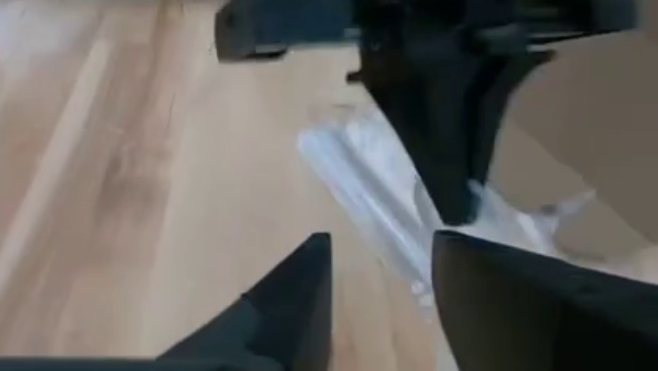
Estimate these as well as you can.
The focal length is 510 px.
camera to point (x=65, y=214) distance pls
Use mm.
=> I'd estimate 315 mm.
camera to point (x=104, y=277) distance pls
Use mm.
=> I'd estimate 290 mm.
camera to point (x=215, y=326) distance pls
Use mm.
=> I'd estimate 66 mm.
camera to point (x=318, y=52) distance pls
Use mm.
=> I'd estimate 458 mm.
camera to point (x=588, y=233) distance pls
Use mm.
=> I'd estimate 341 mm.
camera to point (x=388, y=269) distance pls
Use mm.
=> I'd estimate 314 mm.
